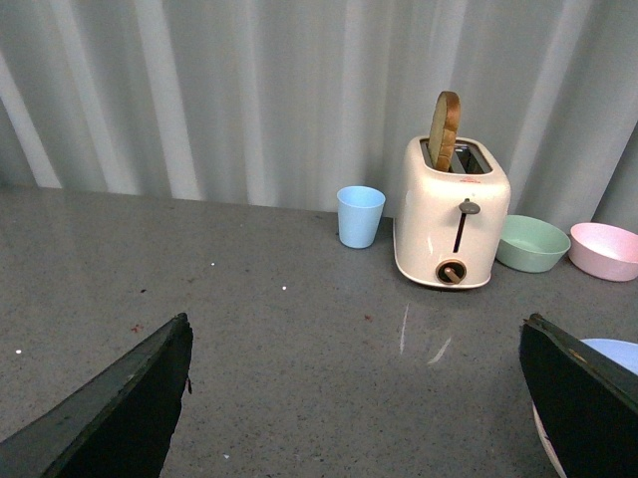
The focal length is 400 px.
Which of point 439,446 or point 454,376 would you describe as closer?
point 439,446

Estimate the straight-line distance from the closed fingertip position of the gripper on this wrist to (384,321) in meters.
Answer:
0.419

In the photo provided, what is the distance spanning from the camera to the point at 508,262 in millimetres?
618

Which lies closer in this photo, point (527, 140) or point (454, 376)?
point (454, 376)

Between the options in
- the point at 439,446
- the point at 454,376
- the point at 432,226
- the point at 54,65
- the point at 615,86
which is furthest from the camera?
the point at 54,65

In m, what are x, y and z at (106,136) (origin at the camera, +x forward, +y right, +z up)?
(0.734, -0.395, 0.201)

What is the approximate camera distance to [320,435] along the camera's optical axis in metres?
0.370

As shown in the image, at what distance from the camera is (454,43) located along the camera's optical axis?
0.585 metres

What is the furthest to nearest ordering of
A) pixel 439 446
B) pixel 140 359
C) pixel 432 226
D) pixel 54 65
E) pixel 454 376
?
pixel 54 65 → pixel 432 226 → pixel 454 376 → pixel 439 446 → pixel 140 359

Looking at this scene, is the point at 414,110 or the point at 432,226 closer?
the point at 432,226

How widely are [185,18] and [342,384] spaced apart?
59.9 centimetres

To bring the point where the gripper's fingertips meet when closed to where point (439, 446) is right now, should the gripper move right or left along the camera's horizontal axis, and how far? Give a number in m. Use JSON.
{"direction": "right", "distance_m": 0.102}

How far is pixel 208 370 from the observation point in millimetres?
431

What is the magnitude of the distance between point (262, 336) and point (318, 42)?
18.18 inches

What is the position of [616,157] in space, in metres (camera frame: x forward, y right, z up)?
(0.637, 0.482, 0.141)

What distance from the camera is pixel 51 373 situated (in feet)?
1.386

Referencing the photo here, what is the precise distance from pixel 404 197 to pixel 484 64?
26.7cm

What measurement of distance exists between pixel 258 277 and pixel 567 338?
0.513 metres

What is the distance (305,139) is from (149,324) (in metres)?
0.411

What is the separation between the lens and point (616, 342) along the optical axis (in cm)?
45.1

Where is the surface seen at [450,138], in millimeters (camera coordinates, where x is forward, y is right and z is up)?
(523, 173, 140)

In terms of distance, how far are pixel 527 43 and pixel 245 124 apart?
0.461m

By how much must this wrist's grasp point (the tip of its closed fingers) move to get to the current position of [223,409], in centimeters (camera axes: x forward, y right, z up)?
(28.9, -10.2, -14.1)

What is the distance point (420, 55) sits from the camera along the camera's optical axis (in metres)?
0.609

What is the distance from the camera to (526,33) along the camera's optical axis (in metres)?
0.583

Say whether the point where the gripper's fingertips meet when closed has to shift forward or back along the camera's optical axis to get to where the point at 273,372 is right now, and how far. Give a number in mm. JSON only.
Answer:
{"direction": "forward", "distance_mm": 330}

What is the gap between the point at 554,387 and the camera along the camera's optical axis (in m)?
0.086
